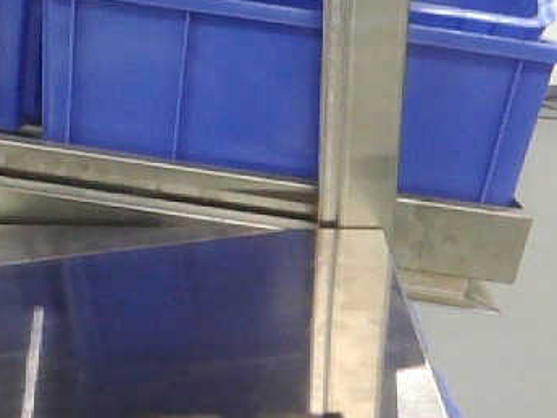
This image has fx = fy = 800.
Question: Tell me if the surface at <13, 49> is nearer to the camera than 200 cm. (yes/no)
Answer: yes

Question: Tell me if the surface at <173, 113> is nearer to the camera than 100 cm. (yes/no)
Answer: yes

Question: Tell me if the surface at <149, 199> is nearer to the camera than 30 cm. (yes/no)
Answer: no

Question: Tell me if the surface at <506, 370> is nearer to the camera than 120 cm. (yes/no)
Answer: no

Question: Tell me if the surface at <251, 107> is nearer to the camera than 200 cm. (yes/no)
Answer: yes

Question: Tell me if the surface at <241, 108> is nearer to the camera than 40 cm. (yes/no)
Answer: no

